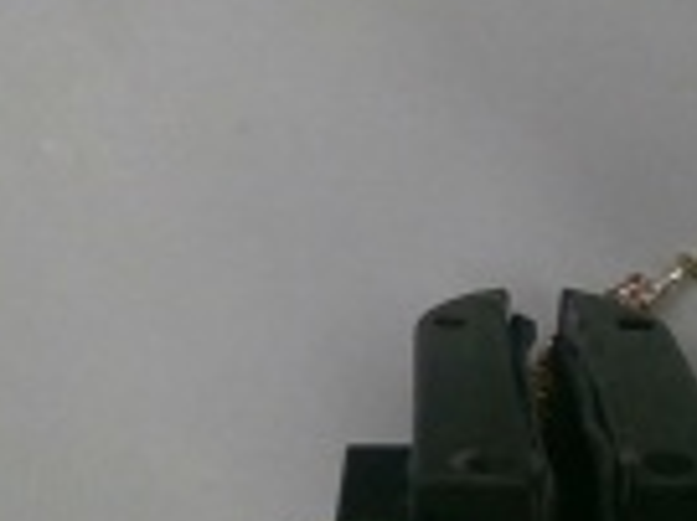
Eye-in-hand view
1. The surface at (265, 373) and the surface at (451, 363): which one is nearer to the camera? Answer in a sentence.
The surface at (451, 363) is closer to the camera.
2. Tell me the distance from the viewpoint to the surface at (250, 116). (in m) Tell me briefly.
0.123 m from the camera.
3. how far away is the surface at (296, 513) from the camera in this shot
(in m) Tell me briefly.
Around 0.110 m.
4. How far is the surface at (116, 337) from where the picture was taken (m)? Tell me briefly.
Approximately 0.119 m.
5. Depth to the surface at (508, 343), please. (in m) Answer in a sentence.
The depth is 0.089 m.
